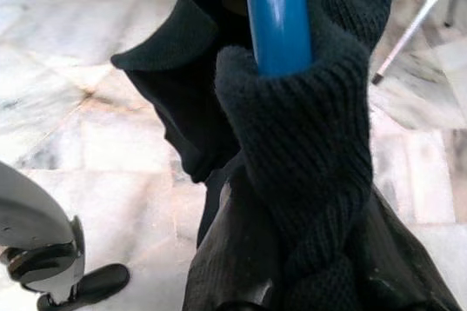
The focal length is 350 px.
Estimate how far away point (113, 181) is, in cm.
88.0
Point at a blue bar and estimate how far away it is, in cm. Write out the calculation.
Pixel: (280, 28)
Edges: (253, 39), (310, 33)
Size in the image = √((310 - 253)² + (39 - 33)²) = 57 px
True size ≈ 1.0 cm
Distance from the camera = focal length × true size / size in the image = 350 × 1.0 / 57 = 6.1 cm
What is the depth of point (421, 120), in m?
1.04
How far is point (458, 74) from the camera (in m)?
1.13
